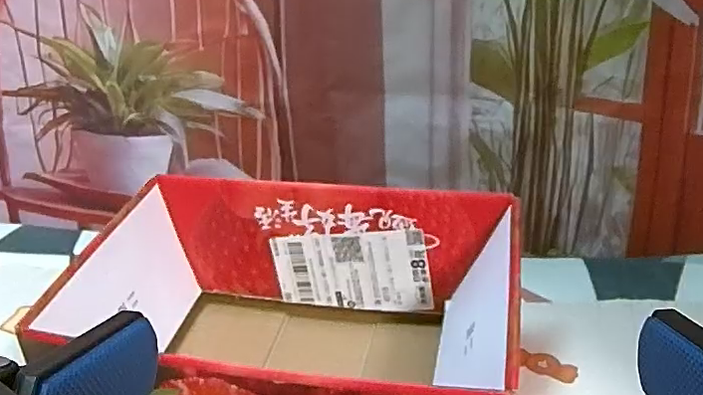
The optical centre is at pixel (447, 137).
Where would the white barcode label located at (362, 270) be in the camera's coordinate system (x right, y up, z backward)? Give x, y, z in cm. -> [-3.0, -10.7, -60.8]
